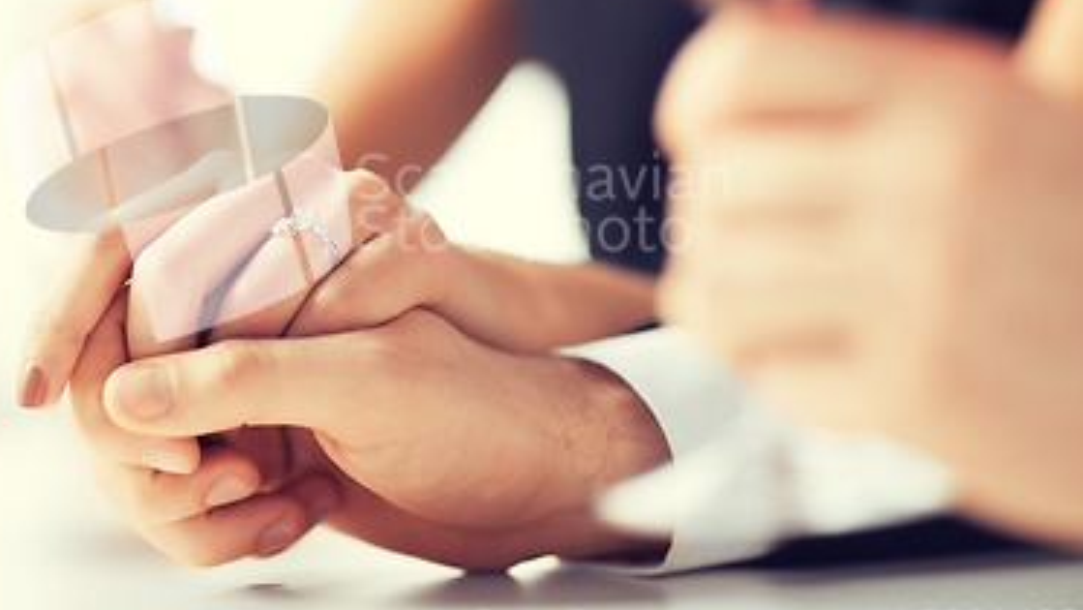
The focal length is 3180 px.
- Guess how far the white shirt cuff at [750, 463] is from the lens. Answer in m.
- Roughly 0.793 m
